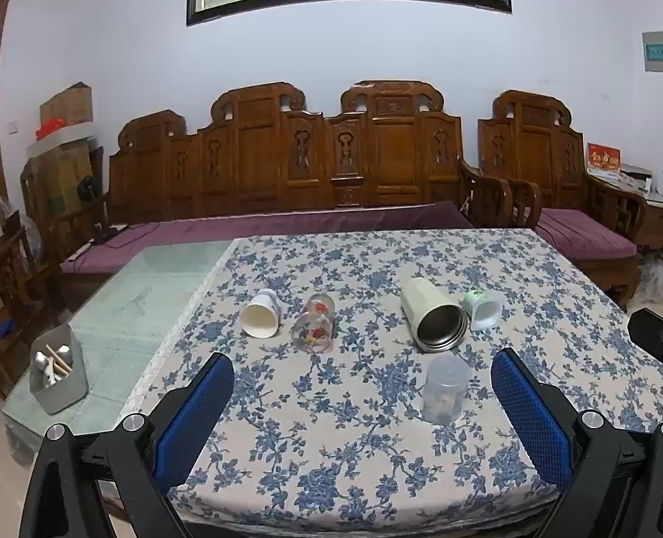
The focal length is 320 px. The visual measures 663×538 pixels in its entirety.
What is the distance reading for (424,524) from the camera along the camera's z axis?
283 millimetres

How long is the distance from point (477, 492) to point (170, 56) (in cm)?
217.2

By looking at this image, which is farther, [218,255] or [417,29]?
[417,29]

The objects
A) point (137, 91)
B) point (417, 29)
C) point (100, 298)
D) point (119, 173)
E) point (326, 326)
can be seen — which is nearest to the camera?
point (326, 326)

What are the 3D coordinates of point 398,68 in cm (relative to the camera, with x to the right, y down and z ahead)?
(31.7, -102.0, 137.6)

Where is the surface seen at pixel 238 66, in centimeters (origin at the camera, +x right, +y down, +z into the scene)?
(-52.5, -107.1, 142.4)

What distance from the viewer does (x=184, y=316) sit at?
64.2 cm

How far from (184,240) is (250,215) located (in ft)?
1.227

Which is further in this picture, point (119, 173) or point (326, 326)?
point (119, 173)

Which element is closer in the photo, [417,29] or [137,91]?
[417,29]

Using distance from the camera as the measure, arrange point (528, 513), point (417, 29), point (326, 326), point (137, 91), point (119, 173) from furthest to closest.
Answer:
point (119, 173), point (137, 91), point (417, 29), point (326, 326), point (528, 513)

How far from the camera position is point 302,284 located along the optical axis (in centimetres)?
72.8

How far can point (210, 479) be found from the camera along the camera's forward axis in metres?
0.319

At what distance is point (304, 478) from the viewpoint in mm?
326

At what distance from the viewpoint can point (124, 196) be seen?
5.544 ft

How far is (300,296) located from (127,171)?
168.5cm

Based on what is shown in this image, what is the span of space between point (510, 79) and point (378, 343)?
5.392 feet

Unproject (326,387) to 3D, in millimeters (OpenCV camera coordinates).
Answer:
(-9, 177, 459)

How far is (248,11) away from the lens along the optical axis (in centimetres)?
127.3

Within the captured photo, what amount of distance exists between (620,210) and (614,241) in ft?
0.903

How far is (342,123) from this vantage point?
1.495 metres

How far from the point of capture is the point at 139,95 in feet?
4.915

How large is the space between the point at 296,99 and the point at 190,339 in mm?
1344
